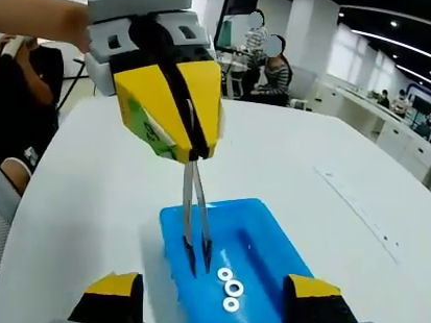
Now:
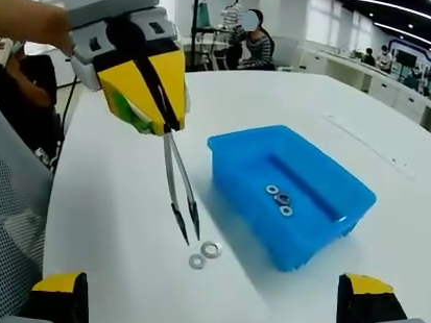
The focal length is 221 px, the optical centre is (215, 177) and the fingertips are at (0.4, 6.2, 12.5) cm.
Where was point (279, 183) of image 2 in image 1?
[235, 268]
